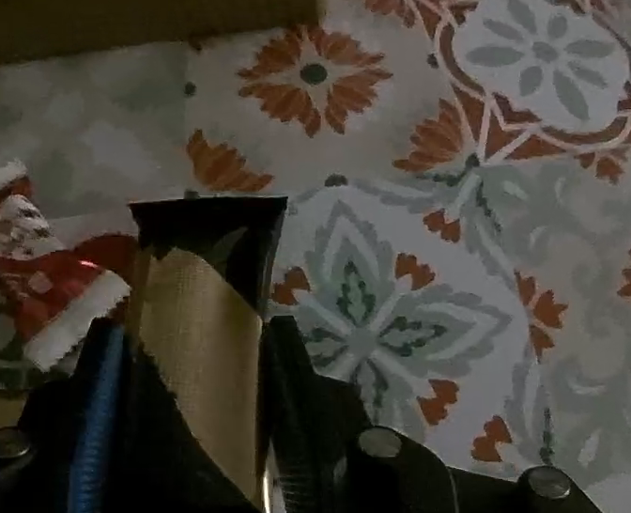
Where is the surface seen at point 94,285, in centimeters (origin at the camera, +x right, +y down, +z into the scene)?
(-5.8, 0.9, 14.7)

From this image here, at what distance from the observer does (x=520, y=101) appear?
185mm

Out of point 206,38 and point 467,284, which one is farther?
point 206,38

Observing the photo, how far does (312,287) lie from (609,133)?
0.115 meters

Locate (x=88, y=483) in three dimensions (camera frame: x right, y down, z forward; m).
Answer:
(-0.029, 0.032, 0.071)

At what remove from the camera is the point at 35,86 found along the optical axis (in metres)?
0.196

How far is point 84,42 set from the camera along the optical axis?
0.198 m

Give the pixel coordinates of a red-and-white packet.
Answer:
(34, 263)

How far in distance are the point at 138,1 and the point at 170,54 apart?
2.4cm

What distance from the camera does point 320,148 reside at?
17.7 cm

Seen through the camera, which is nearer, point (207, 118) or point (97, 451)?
point (97, 451)

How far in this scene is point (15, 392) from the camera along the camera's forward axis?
132mm

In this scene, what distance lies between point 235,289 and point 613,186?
126 mm

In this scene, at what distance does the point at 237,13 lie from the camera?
0.641 ft

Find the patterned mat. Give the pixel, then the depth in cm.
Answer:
[541,56], 19.6 cm

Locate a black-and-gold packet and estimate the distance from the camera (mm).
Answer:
(201, 357), 105 mm

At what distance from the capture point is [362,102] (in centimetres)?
18.6

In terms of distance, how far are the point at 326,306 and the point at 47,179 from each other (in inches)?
3.95

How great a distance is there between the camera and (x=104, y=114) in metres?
0.187

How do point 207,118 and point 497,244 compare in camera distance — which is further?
point 207,118
